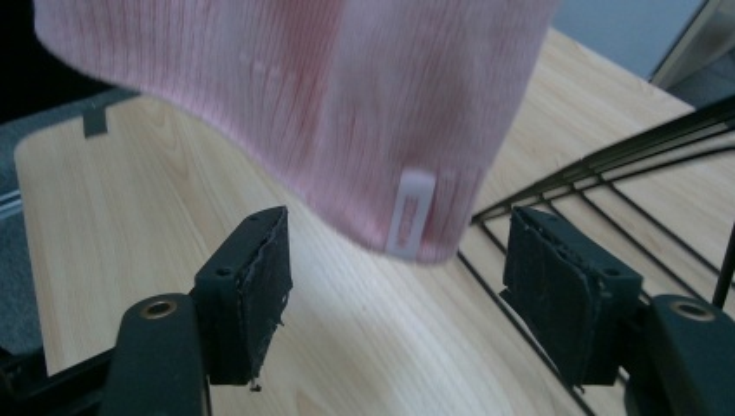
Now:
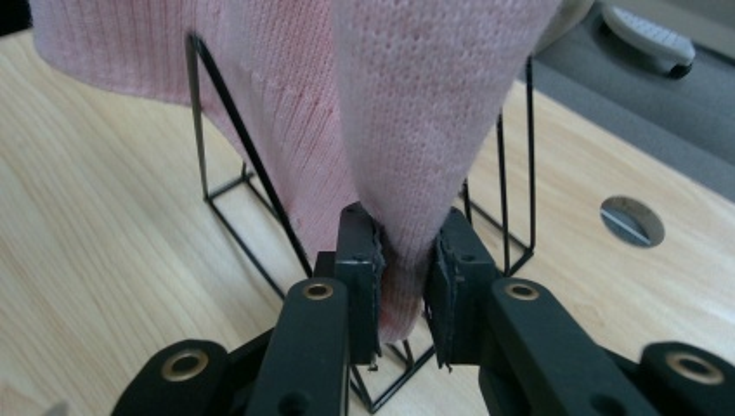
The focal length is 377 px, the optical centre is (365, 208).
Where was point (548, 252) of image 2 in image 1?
out of view
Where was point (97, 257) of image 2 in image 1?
[353, 280]
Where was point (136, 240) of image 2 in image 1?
[384, 267]
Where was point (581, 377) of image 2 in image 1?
on the gripper
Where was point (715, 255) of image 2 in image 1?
out of view
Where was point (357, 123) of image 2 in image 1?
moved
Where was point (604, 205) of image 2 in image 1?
out of view
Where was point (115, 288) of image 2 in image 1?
[374, 313]
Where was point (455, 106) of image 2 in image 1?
moved
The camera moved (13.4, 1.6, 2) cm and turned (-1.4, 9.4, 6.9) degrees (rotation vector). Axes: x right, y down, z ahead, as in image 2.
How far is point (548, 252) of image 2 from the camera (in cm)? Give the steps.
Match in image 1: out of view, so can't triangulate
Estimated depth ≈ 27.8 cm
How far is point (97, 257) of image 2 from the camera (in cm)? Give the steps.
Match in image 1: (353, 280)
Lens distortion: small
Without the rotation = (353, 280) rotated by (1.4, -9.4, -6.9) degrees = (299, 276)
Disparity in x = 299 - 97 = 202 px
Pixels from centre = 299 - 365 = -66 px
Depth = (focal length · move right - pixels from centre · move ahead) / disparity = (377 · 13.4 - (-66) · 2) / 202 = (5051.8 - (-132)) / 202 = 5183.8 / 202 = 25.7 cm
